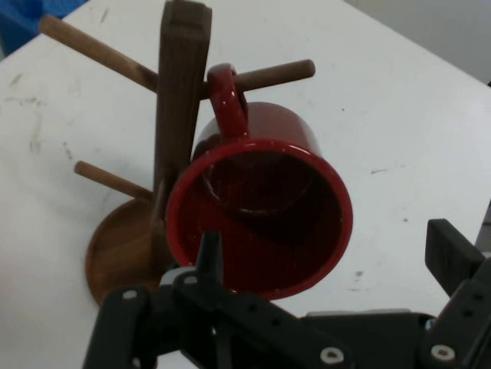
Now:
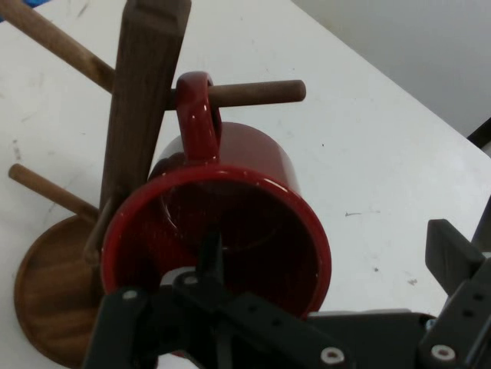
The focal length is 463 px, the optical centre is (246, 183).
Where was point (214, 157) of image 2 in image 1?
[245, 134]
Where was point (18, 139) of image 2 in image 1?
[67, 141]
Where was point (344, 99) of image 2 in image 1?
[359, 63]
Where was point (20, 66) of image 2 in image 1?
[57, 75]
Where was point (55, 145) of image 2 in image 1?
[100, 142]
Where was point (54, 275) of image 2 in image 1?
[118, 254]
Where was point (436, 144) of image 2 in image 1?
[455, 94]
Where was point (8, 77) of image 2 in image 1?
[49, 86]
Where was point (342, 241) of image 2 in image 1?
[371, 198]
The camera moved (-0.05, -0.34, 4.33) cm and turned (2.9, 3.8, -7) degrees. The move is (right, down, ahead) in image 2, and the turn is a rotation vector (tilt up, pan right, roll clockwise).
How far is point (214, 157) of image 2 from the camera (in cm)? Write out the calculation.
Same point in image 1: (245, 134)
Lens distortion: small
Corrected for the turn = (245, 134) rotated by (-2.9, -3.8, 7) degrees = (219, 156)
Disparity in x = 219 − 214 = 5 px, too small to triangulate
Depth ≈ 18.3 cm
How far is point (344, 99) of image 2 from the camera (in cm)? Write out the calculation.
Same point in image 1: (359, 63)
Lens distortion: small
Corrected for the turn = (359, 63) rotated by (-2.9, -3.8, 7) degrees = (338, 102)
Disparity in x = 338 − 344 = -6 px, too small to triangulate
Depth ≈ 67.6 cm
